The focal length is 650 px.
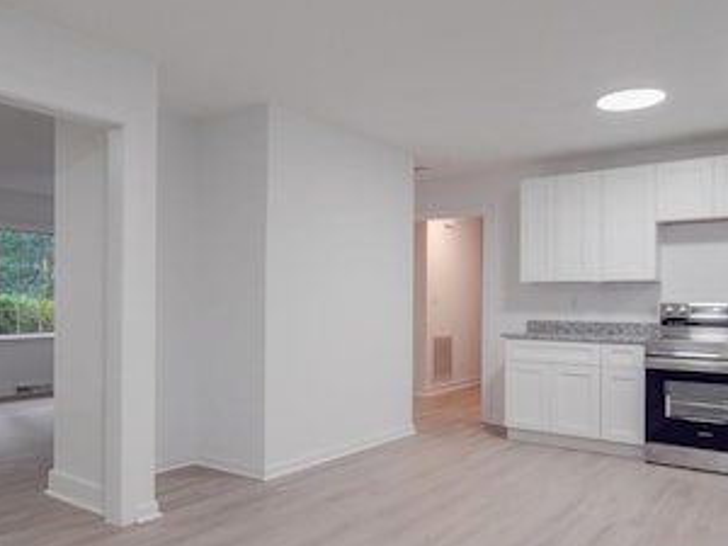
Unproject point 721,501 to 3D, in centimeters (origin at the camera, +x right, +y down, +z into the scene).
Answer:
(207, 135, 397)

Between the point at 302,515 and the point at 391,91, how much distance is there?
255 centimetres

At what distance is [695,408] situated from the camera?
4.64 metres

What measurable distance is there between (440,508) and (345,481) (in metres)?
0.74

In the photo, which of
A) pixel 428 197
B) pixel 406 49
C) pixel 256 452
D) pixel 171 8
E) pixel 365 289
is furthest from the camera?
pixel 428 197

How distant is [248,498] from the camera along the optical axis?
146 inches

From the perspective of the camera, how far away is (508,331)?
6232mm

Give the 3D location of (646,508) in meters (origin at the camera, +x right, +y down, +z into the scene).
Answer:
(1.57, 1.34, 3.77)

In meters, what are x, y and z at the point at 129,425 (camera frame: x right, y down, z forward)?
(-1.23, 0.80, 3.25)

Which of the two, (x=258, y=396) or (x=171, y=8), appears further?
(x=258, y=396)

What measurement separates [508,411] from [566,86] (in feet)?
8.88

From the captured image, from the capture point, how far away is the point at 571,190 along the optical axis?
5.62 meters

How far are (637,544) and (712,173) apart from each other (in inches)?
118

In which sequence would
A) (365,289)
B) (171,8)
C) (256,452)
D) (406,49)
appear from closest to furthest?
1. (171,8)
2. (406,49)
3. (256,452)
4. (365,289)

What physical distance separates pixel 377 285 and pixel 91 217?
2485 millimetres

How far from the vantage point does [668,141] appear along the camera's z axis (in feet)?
17.8

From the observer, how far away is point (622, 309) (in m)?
5.65

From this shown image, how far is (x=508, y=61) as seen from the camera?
3.61 m

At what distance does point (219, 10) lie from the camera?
9.50ft

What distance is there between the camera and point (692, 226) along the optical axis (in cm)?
538

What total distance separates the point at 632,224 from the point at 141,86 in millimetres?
3856

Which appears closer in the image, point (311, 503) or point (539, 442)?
point (311, 503)

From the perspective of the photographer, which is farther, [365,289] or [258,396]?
[365,289]
